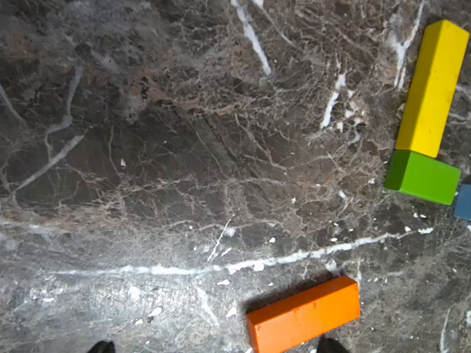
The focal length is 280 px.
object length the orange block located at <307, 315>	9.0 cm
camera range to the green block located at <426, 179>	21.9 cm
